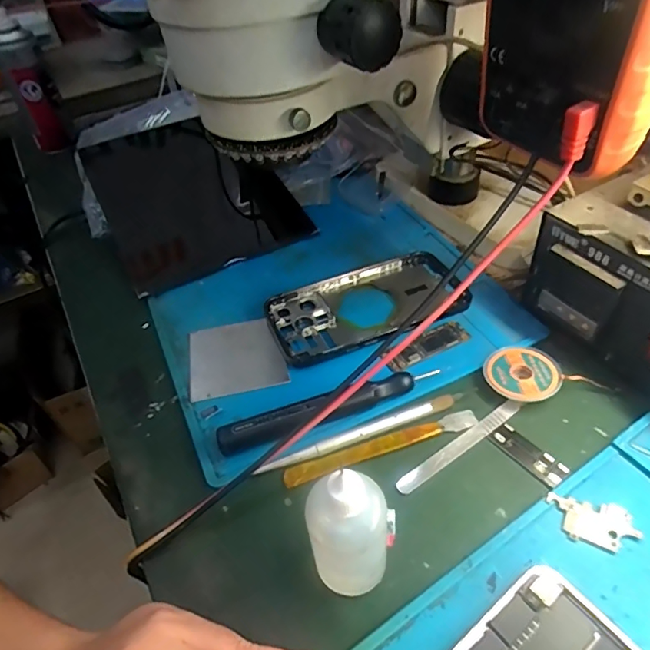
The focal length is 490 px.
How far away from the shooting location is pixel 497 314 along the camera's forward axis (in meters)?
0.357

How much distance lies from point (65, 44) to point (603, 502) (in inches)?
38.49

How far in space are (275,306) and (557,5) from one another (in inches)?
9.60

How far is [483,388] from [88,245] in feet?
1.176

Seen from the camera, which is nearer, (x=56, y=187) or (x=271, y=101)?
(x=271, y=101)

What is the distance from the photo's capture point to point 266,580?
9.48 inches

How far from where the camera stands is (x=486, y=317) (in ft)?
1.170

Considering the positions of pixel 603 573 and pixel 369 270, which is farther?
pixel 369 270

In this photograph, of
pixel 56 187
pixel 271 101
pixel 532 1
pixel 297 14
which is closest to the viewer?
pixel 532 1

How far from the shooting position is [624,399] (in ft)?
0.990

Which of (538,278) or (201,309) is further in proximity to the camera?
(201,309)

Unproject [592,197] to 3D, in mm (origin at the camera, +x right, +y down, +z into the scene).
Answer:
(168, -80, 307)

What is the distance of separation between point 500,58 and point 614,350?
0.597 feet

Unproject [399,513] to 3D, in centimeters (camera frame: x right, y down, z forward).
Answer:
(4.0, 10.1, 26.3)

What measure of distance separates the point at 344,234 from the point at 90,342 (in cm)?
23.0

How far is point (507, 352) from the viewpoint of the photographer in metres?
0.322

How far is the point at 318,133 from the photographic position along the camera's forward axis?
0.306 m

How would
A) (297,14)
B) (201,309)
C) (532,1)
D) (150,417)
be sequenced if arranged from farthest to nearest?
(201,309)
(150,417)
(297,14)
(532,1)

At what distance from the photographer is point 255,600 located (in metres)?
0.234

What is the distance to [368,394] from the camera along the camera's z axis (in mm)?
299

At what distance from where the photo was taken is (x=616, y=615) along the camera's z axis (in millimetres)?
217

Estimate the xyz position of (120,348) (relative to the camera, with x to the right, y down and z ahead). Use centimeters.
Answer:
(-15.4, 1.8, 36.7)

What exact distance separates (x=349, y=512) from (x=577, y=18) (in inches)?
8.66
